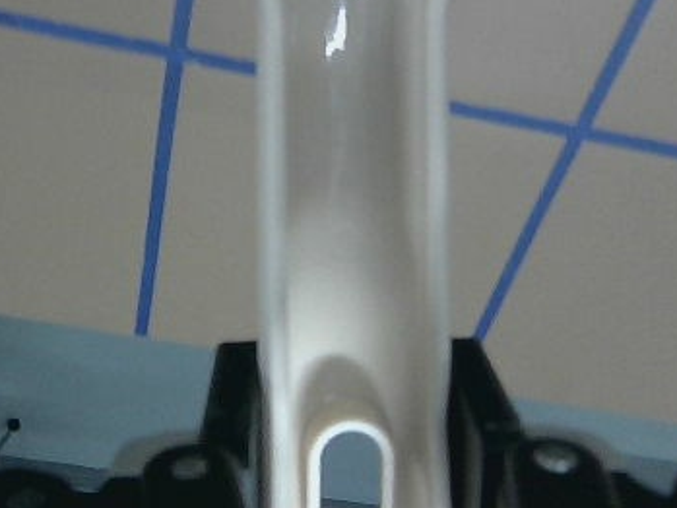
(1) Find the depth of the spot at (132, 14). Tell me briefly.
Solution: Somewhere near 46.1 cm.
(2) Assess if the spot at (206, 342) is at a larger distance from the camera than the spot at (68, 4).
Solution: yes
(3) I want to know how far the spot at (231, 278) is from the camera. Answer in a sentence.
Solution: I'd estimate 57.1 cm.
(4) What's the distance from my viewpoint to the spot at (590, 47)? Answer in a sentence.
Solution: I'd say 48.0 cm.
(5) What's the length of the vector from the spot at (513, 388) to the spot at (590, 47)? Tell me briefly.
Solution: Close to 25.6 cm.
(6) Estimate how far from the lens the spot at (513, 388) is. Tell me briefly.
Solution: Close to 63.6 cm.
